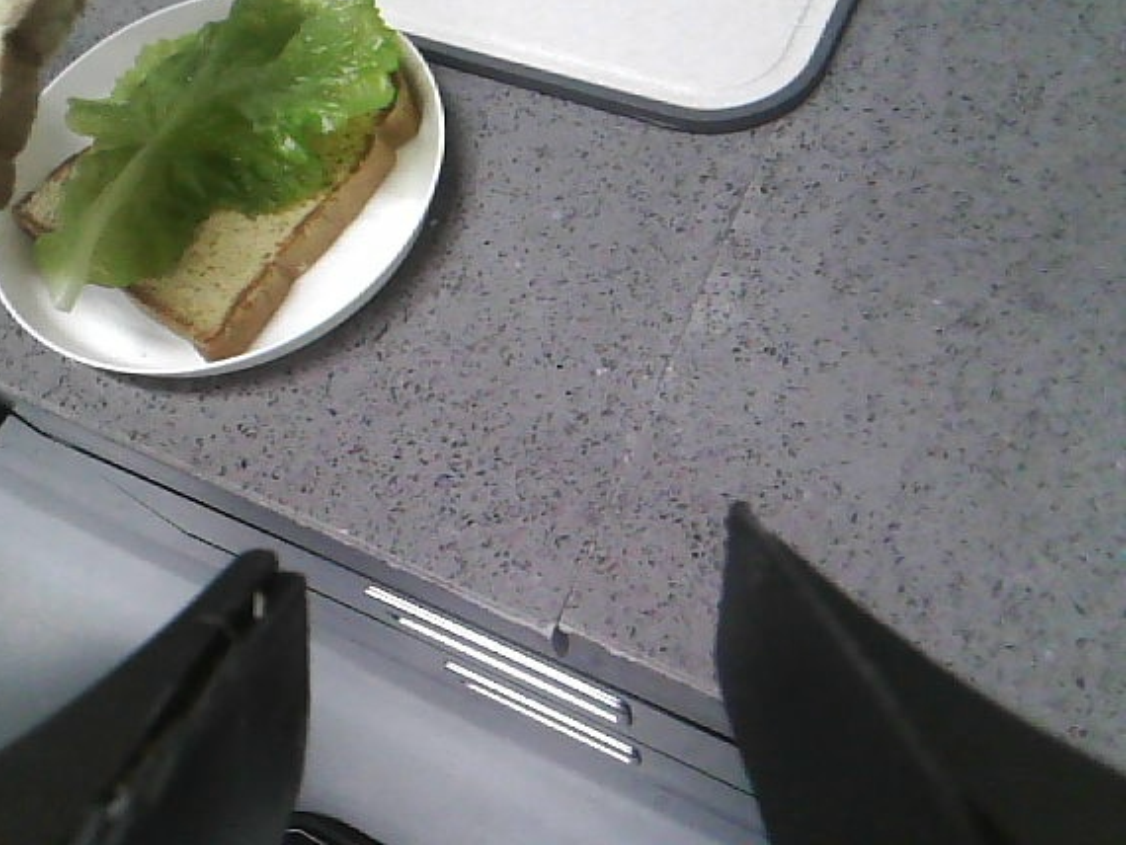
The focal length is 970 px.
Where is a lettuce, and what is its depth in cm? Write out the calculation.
Pixel: (220, 119)
Opposite edges: (59, 207), (393, 32)
Span in the image = √((393 - 59)² + (207 - 32)²) = 377 px
True span ≈ 14.2 cm
Depth = focal length × true span / span in the image = 970 × 14.2 / 377 = 36.5 cm
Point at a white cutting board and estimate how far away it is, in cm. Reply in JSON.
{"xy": [688, 10], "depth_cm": 39.8}
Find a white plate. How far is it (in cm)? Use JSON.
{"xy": [109, 332], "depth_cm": 36.7}
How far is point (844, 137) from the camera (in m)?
0.365
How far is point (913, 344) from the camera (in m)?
0.322
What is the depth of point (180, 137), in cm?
35.5
